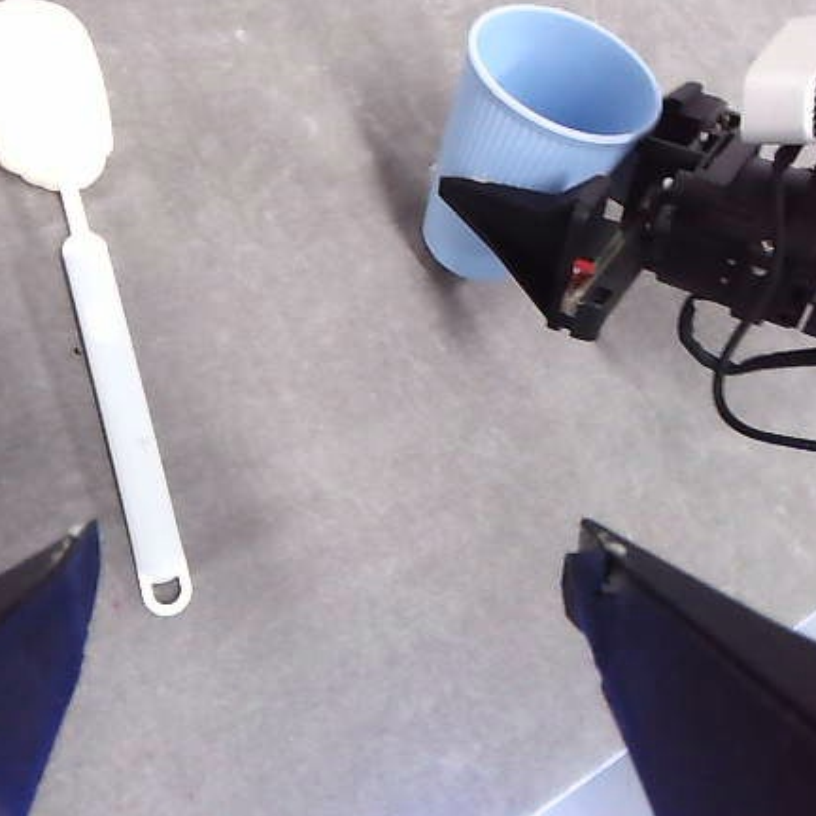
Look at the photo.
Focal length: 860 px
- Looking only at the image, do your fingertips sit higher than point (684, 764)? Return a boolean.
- True.
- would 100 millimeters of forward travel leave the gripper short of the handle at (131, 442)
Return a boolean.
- true
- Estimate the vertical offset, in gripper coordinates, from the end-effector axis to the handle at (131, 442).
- For the arm to point straight at the handle at (131, 442), its up/down shift in the end effector's frame is 7.3 centimeters down.
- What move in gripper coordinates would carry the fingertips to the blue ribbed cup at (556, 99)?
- You'd move 10.3 centimeters right, 5.4 centimeters up and 31.1 centimeters forward.
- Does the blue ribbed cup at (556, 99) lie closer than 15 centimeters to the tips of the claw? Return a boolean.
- false
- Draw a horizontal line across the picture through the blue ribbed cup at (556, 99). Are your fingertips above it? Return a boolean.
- False.
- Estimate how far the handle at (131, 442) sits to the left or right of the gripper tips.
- Best guess: 8.3 centimeters left.
